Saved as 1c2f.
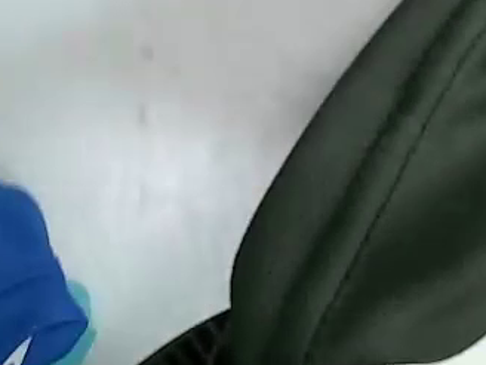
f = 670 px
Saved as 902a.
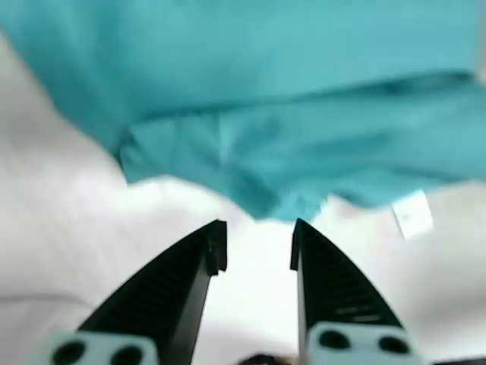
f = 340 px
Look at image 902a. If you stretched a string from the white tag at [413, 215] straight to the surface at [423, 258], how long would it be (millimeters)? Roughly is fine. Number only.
35
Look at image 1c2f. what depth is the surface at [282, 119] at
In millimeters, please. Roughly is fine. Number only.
245
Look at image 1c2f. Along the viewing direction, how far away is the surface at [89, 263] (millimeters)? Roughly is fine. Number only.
265
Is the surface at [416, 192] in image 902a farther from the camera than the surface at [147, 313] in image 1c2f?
Nope.
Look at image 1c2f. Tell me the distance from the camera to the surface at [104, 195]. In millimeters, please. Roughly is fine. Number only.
260
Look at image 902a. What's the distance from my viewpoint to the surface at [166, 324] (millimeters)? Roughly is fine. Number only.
82
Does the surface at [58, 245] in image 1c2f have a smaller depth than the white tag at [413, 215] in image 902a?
Nope.
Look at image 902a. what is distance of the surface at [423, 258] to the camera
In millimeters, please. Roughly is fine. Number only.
188
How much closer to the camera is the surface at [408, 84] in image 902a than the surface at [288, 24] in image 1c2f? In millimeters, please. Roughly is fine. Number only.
110
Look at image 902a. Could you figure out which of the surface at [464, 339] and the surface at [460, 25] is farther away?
surface at [464, 339]
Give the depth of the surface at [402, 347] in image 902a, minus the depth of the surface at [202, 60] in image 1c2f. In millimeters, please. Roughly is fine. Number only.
-174
